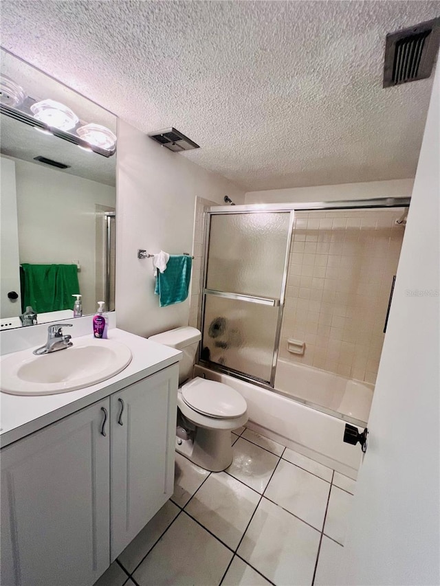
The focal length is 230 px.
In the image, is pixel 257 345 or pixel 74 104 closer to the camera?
pixel 74 104

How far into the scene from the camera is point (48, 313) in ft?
3.85

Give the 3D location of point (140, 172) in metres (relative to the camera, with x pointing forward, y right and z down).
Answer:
(1.51, -0.53, -0.80)

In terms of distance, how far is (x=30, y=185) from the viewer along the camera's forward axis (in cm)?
104

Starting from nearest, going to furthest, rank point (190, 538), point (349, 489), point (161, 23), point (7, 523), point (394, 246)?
1. point (7, 523)
2. point (161, 23)
3. point (190, 538)
4. point (349, 489)
5. point (394, 246)

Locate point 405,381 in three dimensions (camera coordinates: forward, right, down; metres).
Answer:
(0.45, 0.37, 0.18)

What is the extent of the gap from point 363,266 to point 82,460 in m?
2.40

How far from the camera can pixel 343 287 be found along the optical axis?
222cm

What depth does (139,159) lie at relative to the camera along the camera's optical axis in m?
1.49

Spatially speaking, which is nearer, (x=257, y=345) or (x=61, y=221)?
(x=61, y=221)

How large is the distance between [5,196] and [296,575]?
7.01 feet

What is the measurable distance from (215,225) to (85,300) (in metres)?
1.29

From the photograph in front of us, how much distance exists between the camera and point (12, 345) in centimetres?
104

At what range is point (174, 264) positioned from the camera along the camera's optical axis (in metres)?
1.79

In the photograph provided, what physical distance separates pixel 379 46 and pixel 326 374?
230 cm

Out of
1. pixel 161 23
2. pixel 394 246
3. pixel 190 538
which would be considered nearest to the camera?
pixel 161 23

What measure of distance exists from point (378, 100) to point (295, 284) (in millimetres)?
1600

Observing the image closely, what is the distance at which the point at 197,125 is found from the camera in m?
1.35

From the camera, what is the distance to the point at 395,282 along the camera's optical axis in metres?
0.75

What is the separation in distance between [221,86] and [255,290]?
137 cm

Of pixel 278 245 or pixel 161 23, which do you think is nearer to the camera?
pixel 161 23

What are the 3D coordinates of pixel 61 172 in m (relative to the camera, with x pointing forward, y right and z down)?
(1.15, -0.80, -0.61)

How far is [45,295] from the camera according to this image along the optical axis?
116 cm
